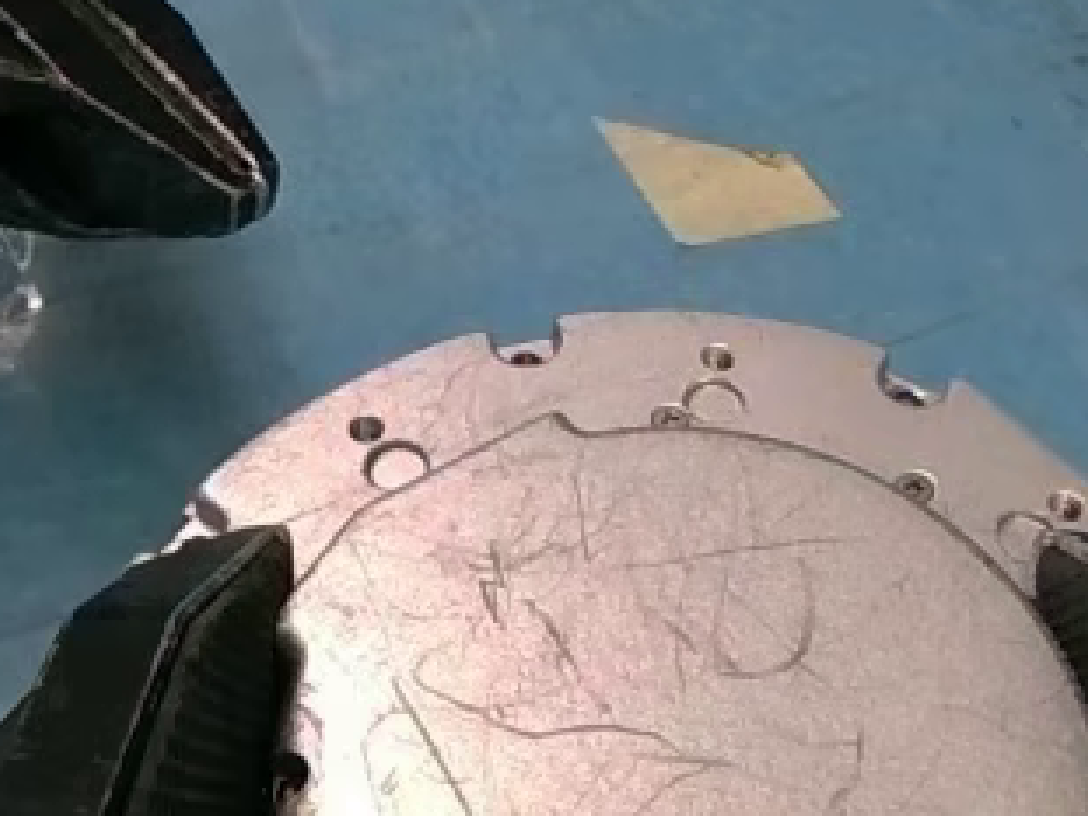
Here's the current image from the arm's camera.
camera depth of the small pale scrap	19 centimetres
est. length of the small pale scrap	3 centimetres
